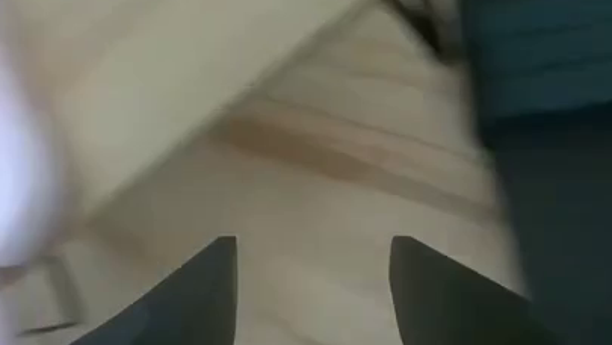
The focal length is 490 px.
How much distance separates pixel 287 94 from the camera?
0.404m

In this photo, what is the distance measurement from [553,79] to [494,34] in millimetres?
44

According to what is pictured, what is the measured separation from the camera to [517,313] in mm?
72

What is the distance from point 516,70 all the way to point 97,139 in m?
0.247

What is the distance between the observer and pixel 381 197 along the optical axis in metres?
0.367

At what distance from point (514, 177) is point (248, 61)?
0.588ft

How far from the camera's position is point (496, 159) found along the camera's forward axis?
314 millimetres

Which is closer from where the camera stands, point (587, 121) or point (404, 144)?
point (587, 121)

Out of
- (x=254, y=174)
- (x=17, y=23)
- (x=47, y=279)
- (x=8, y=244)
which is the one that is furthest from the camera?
(x=47, y=279)

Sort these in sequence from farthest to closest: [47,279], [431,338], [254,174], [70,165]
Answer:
[47,279] > [254,174] > [70,165] > [431,338]

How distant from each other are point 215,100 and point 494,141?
0.557ft

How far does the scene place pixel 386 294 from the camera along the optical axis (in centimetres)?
35.7

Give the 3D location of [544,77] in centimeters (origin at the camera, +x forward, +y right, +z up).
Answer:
(28.2, 13.3, 5.3)

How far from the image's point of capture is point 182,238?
0.422 meters

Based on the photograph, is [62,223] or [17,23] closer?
[62,223]

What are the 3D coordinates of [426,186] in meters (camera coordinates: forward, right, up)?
(0.357, 0.085, -0.010)

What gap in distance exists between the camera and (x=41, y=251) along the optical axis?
10.99 inches

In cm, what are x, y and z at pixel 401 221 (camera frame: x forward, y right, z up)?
(36.0, 6.8, -3.5)

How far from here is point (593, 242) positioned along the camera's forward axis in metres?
0.300

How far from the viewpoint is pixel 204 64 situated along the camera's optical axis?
26.5 cm

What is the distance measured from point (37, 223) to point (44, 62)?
0.113m

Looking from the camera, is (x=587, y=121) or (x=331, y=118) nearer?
(x=587, y=121)

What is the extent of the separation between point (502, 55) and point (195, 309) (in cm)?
27.3
